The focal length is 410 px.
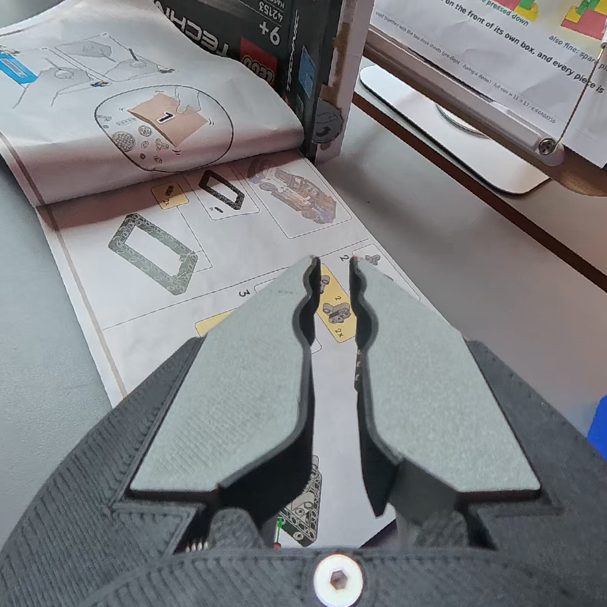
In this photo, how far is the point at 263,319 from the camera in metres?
0.10

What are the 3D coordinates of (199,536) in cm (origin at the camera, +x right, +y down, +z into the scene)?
(-1.5, 3.4, 6.2)

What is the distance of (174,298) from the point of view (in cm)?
24.1

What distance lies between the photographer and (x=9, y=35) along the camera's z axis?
0.36m

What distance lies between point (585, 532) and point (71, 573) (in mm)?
71

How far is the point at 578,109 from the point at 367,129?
0.18m

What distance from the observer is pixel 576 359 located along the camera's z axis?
27.3 centimetres

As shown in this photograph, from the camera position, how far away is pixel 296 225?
0.955ft

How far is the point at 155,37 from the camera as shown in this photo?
371mm

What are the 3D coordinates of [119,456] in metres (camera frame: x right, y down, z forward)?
(-0.030, 0.025, 0.072)

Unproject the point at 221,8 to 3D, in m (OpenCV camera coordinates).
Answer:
(-0.066, -0.243, 0.341)

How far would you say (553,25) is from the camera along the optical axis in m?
0.28

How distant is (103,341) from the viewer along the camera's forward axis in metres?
0.22

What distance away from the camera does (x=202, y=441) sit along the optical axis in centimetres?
7.3
